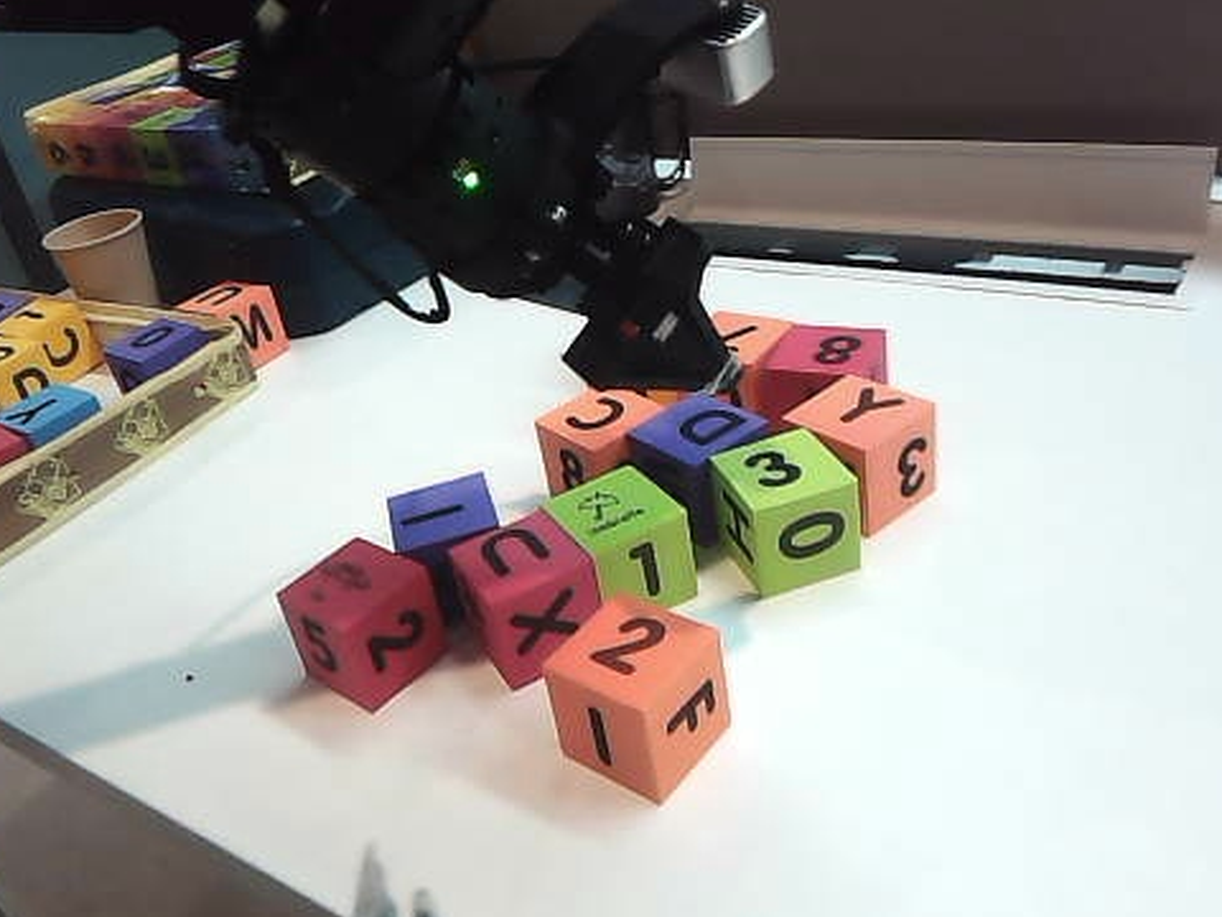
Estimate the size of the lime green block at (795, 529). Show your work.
Real size ≈ 7.0 cm
Edges: (766, 438), (812, 581)
Apparent size = sqrt((812 - 766)^2 + (581 - 438)^2) = 150 px
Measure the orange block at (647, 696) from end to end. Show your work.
Real size ≈ 7.4 cm
Edges: (557, 651), (721, 733)
Apparent size = sqrt((721 - 557)^2 + (733 - 651)^2) = 183 px
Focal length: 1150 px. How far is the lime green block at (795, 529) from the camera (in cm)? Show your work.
Depth = focal length * real size / apparent size = 1150 * 7.0 / 150 = 53.7 cm
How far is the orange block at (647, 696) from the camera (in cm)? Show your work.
Depth = focal length * real size / apparent size = 1150 * 7.4 / 183 = 46.5 cm
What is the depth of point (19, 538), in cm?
69.7
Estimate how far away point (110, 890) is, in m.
1.396
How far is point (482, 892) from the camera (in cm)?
42.8
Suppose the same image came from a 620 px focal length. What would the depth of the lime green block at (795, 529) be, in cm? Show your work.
Depth = focal length * real size / apparent size = 620 * 7.0 / 150 = 28.9 cm
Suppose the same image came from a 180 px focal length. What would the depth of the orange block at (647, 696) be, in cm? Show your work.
Depth = focal length * real size / apparent size = 180 * 7.4 / 183 = 7.3 cm
